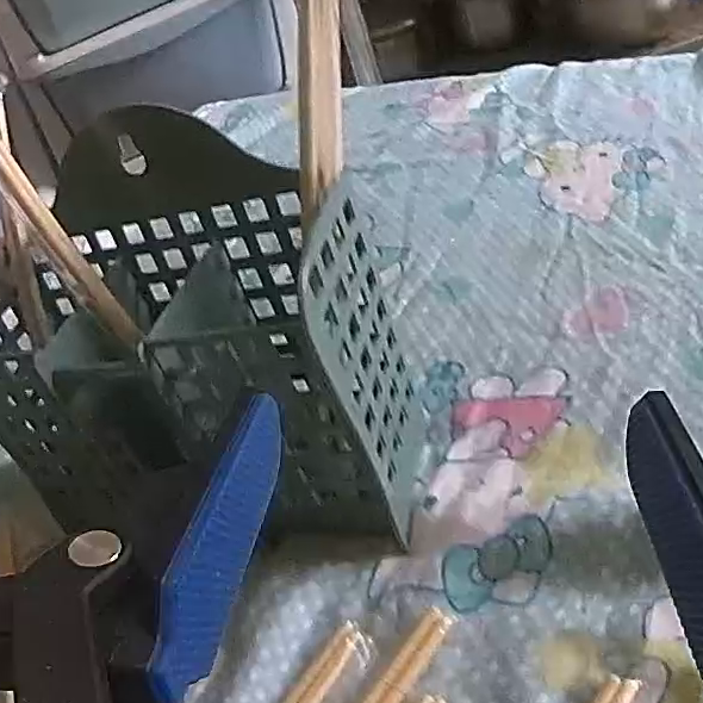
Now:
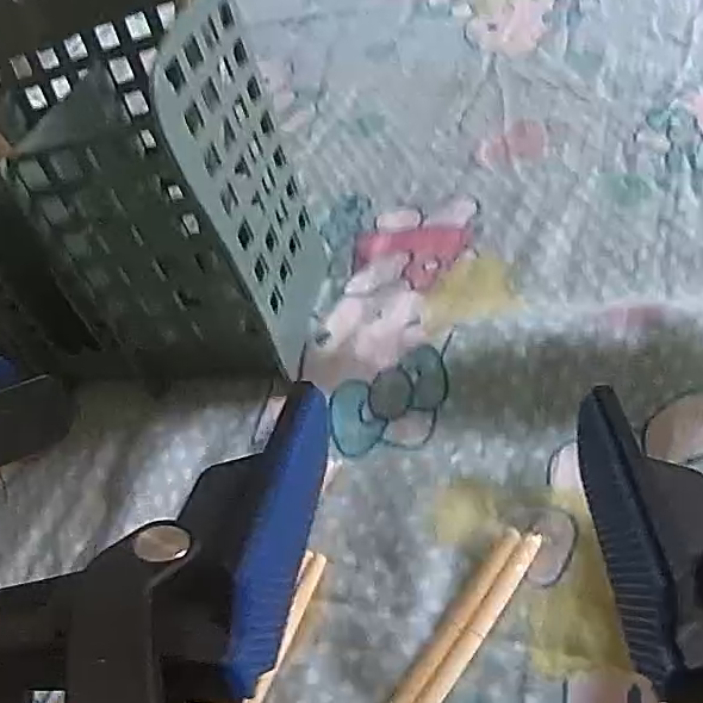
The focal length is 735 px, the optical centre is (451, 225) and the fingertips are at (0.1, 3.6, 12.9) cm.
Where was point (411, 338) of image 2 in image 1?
[516, 508]
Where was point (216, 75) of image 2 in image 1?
[343, 273]
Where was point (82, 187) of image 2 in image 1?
[220, 374]
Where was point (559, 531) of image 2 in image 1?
[654, 676]
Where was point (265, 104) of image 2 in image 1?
[380, 290]
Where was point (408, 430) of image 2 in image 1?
[514, 589]
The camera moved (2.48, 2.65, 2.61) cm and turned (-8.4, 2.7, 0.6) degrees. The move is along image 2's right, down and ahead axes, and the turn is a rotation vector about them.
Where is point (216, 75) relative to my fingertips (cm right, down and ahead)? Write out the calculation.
Match in image 1: (343, 273)
Lens distortion: too large to triangulate
Depth by eye ≈ 21.1 cm
Right of the camera ≈ -7.1 cm
Down from the camera ≈ -4.5 cm
From the fingertips = (right, down, depth) - fingertips = (-7.1, -4.5, 21.1) - (0.1, 3.6, 12.9) = (-7.2, -8.1, 8.2) cm
Would closing now pinch that exact spot? no
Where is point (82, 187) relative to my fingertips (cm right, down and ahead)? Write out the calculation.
Match in image 1: (220, 374)
Lens distortion: too large to triangulate
Depth by eye ≈ 19.3 cm
Right of the camera ≈ -10.7 cm
Down from the camera ≈ -1.1 cm
From the fingertips = (right, down, depth) - fingertips = (-10.7, -1.1, 19.3) - (0.1, 3.6, 12.9) = (-10.8, -4.7, 6.4) cm
Would closing now pinch that exact spot? no
